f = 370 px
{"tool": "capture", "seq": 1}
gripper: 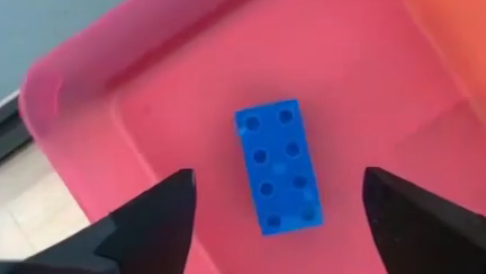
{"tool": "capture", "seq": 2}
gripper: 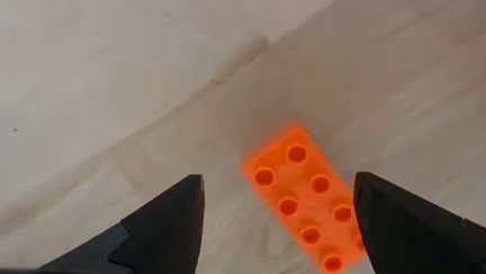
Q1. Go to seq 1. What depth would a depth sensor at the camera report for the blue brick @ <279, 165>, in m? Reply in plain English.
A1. 0.17 meters, roughly.

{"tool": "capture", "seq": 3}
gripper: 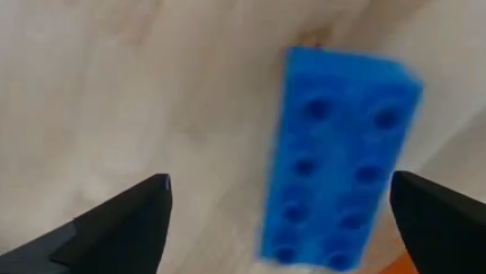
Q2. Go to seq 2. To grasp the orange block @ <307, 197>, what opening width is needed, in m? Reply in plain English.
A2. That'd be about 0.03 meters.

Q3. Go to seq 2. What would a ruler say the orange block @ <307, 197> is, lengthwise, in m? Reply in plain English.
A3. close to 0.06 meters

